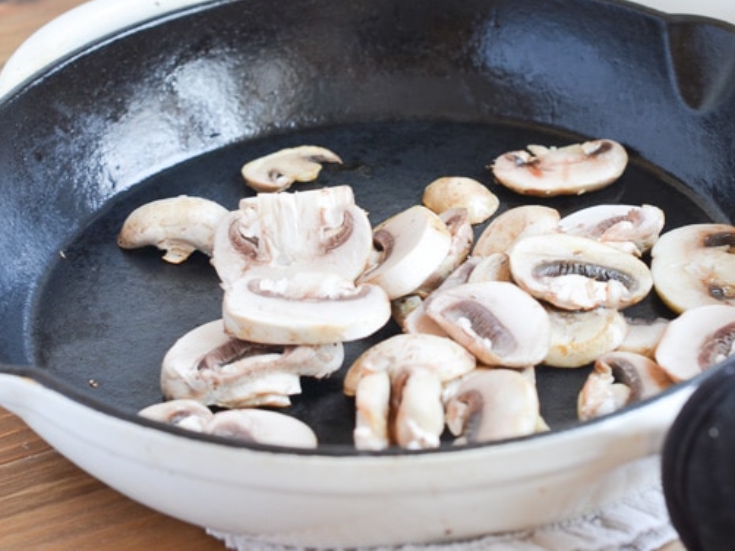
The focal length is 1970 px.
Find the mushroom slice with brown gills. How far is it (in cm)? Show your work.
Location: (240, 368)
Opposite edges: (161, 370), (341, 364)
Apparent size = √((341 − 161)² + (370 − 364)²) = 180 px
Actual size ≈ 4.6 cm
Distance from the camera = focal length × actual size / apparent size = 1970 × 4.6 / 180 = 50.3 cm
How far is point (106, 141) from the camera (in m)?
0.62
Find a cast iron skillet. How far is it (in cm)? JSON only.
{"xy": [385, 137], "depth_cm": 62.9}
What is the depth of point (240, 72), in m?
0.64
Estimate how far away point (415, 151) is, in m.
0.62
